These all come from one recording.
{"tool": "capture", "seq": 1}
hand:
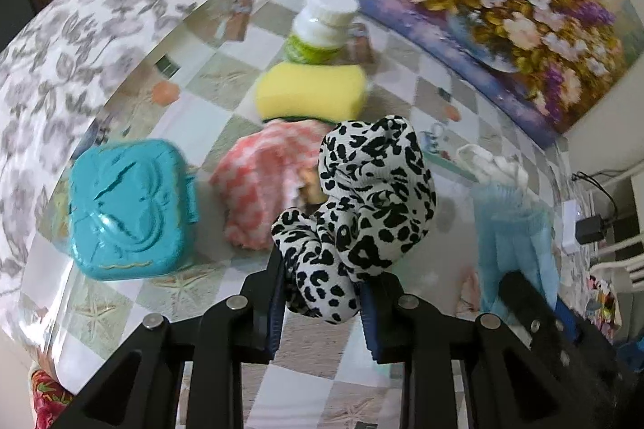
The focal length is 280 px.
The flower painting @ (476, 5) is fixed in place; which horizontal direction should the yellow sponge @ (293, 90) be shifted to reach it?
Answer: right
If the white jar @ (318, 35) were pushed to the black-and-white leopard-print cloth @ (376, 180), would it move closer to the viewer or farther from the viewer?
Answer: closer
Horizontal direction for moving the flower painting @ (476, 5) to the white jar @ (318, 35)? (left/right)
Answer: left
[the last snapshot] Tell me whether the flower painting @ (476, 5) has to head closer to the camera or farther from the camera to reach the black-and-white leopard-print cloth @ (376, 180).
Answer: closer
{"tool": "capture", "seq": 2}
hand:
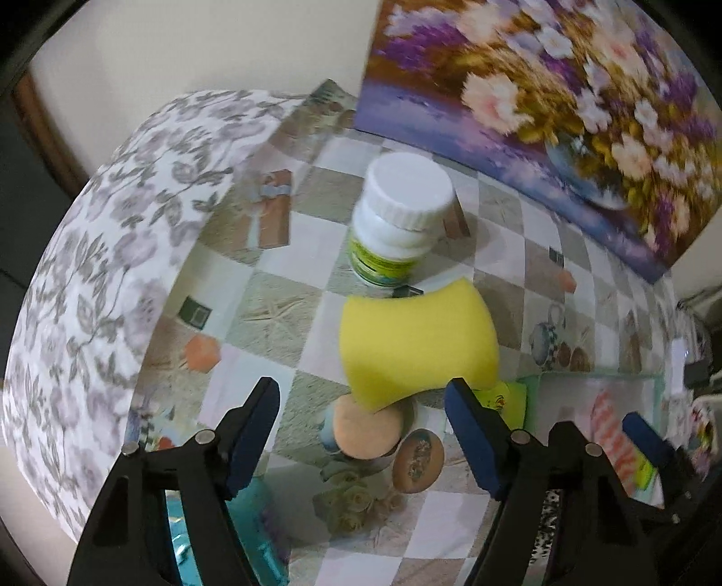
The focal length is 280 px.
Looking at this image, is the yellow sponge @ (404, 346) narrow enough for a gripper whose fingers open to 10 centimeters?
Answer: yes
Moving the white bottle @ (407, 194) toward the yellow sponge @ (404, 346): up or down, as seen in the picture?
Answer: down
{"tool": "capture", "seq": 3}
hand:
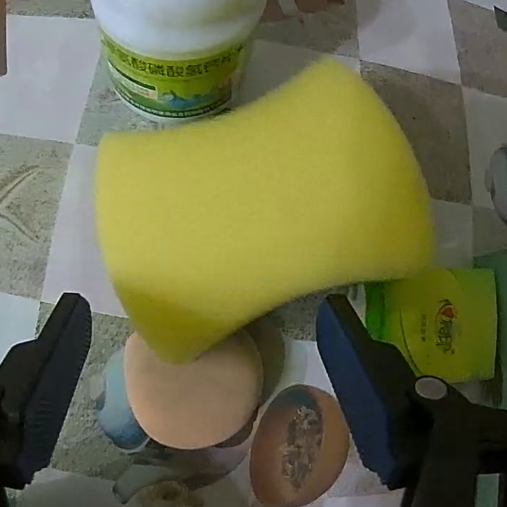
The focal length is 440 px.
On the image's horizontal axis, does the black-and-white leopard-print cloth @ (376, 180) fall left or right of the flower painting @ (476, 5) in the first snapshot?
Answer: left
